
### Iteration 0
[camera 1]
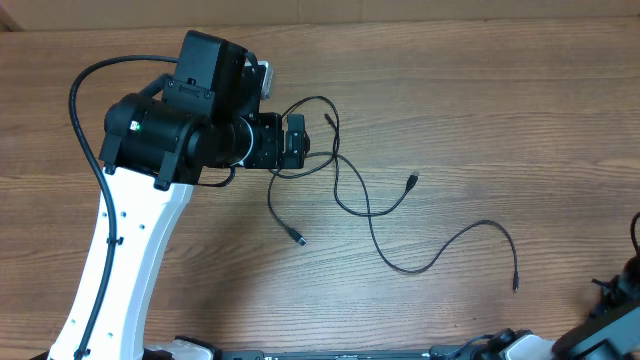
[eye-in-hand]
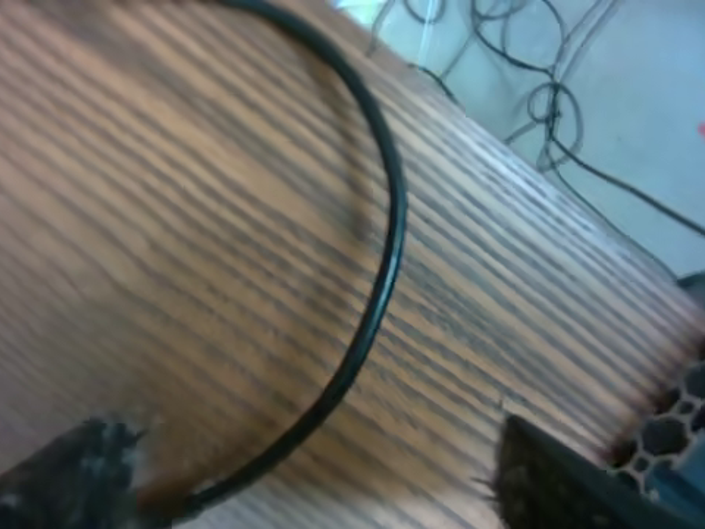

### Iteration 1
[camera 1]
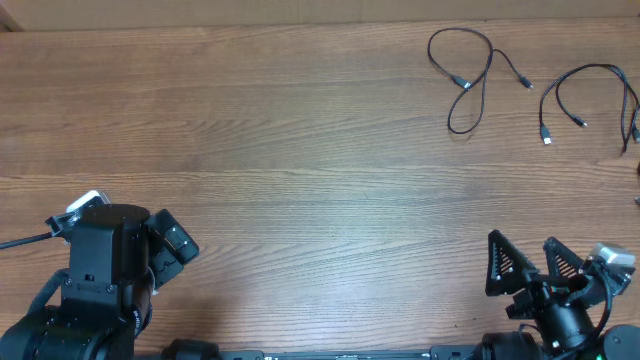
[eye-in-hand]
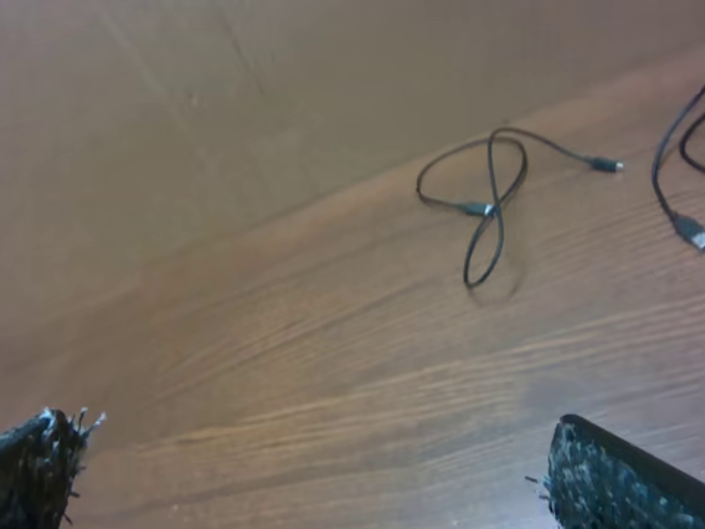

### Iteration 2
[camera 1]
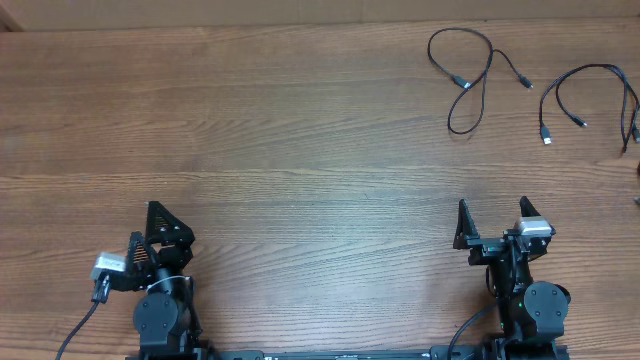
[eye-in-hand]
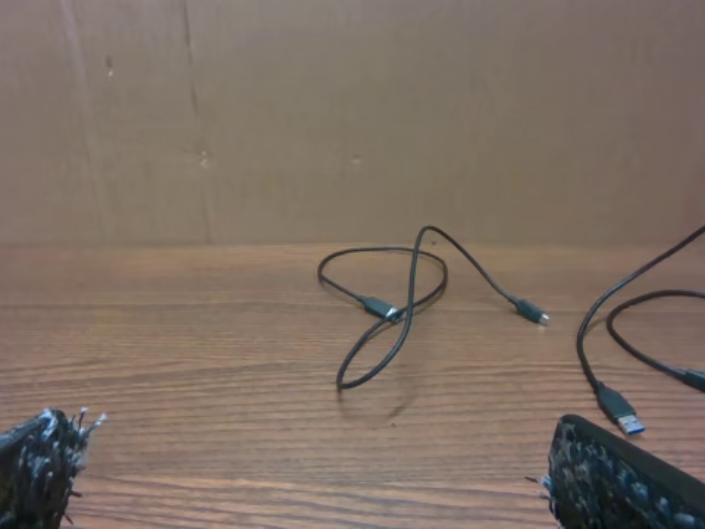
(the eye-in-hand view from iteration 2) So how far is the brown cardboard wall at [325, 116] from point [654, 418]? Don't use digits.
Four hundred thirty-eight millimetres
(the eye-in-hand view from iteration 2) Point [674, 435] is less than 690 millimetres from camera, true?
Yes
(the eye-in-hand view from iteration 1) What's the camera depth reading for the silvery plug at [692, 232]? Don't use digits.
Four hundred forty-seven millimetres
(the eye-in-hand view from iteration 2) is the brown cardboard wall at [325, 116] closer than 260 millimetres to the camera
No
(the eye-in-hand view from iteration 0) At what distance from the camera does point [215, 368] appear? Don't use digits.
One hundred thirty-eight millimetres
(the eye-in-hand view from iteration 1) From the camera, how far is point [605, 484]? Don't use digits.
Eighty-one millimetres
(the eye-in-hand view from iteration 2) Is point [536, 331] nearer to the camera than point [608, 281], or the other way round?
Point [536, 331]
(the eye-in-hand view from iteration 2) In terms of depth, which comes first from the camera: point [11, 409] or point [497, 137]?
Point [11, 409]
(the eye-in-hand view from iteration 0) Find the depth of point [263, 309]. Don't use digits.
One hundred thirty-nine millimetres
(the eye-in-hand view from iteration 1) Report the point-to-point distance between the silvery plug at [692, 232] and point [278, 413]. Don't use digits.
Four hundred thirty-three millimetres
